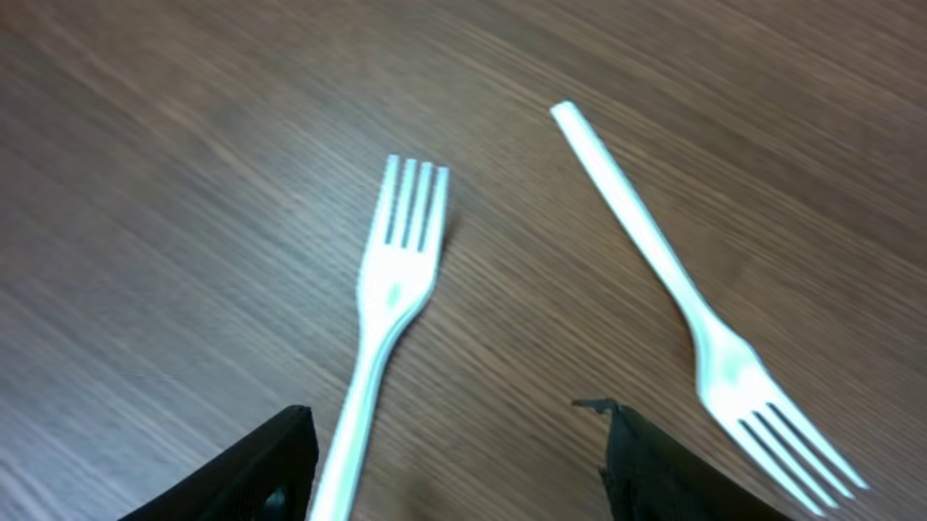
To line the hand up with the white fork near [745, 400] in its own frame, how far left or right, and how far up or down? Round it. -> 4 inches right, 2 inches down
